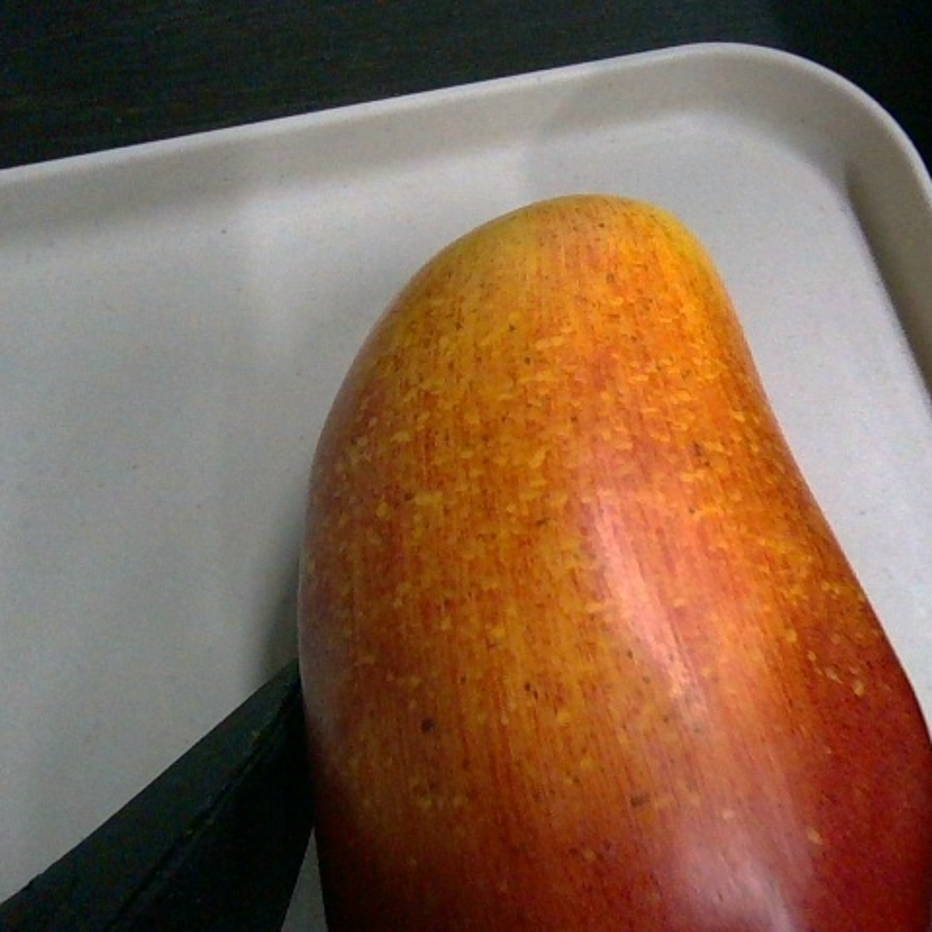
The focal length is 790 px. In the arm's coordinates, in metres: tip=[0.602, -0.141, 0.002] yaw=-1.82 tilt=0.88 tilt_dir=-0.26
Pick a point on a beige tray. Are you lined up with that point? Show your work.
Beige tray: pixel (111, 391)
Spot straight below the gripper: (643, 659)
Gap right in the image ~ -0.082 m
Gap up in the image ~ 0.046 m
Image right, in the arm's axes = (cos(yaw), sin(yaw)) = (cos(-1.82), sin(-1.82)) = (-0.247, -0.969)
Image up, in the arm's axes = (-sin(yaw), cos(yaw)) = (0.969, -0.247)
Move = gap right * image right + gap up * image up = -0.082 * (-0.247, -0.969) + 0.046 * (0.969, -0.247) = (0.065, 0.068) m
New position = tip + move = (0.602, -0.141) + (0.065, 0.068) = (0.667, -0.073) m
Distance to move = sqrt(0.065**2 + 0.068**2) = 0.094 m
Lined up (within 0.02 m)? 0.094 >= 0.02, so no
